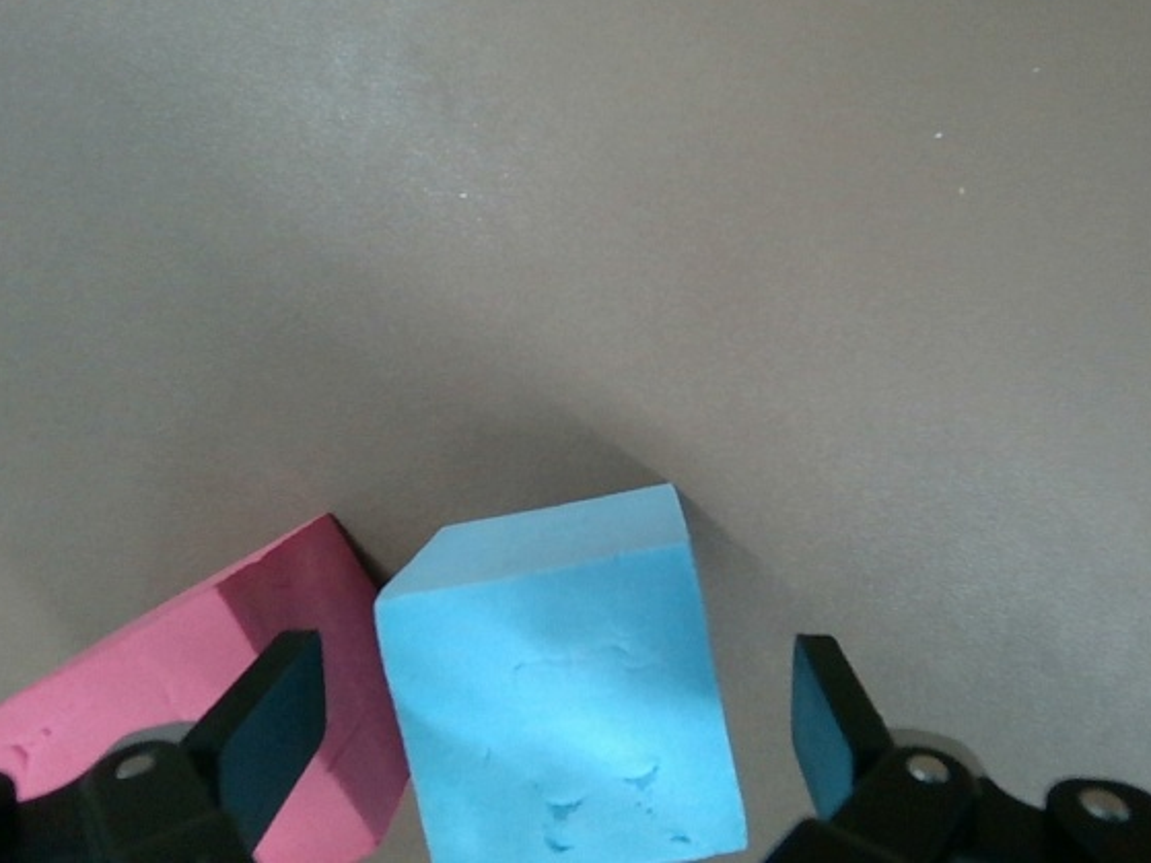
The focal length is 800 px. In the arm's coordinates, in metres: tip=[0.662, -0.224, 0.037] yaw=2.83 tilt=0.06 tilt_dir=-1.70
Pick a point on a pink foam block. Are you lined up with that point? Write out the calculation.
Pink foam block: at (169, 670)
Spot straight below the gripper: (557, 679)
Gap right in the image ≈ -0.071 m
Gap up in the image ≈ 0.010 m
Image right, in the arm's axes = (cos(yaw), sin(yaw)) = (cos(2.83), sin(2.83)) = (-0.952, 0.307)
Image up, in the arm's axes = (-sin(yaw), cos(yaw)) = (-0.307, -0.952)
Move = gap right · image right + gap up · image up = -0.071 · (-0.952, 0.307) + 0.010 · (-0.307, -0.952) = (0.065, -0.031) m
New position = tip + move = (0.662, -0.224) + (0.065, -0.031) = (0.727, -0.255) m
Length of the move = √(0.065² + (-0.031)²) = 0.072 m
Lined up (within 0.02 m)? 0.072 ≥ 0.02, so no
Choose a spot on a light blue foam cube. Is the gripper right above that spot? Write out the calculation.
Light blue foam cube: at (561, 701)
Spot straight below the gripper: (557, 679)
Gap right in the image ≈ 0.002 m
Gap up in the image ≈ 0.003 m
Image right, in the arm's axes = (cos(yaw), sin(yaw)) = (cos(2.83), sin(2.83)) = (-0.952, 0.307)
Image up, in the arm's axes = (-sin(yaw), cos(yaw)) = (-0.307, -0.952)
Move = gap right · image right + gap up · image up = 0.002 · (-0.952, 0.307) + 0.003 · (-0.307, -0.952) = (-0.003, -0.002) m
New position = tip + move = (0.662, -0.224) + (-0.003, -0.002) = (0.659, -0.226) m
Length of the move = √((-0.003)² + (-0.002)²) = 0.004 m
Lined up (within 0.02 m)? 0.004 < 0.02, so yes
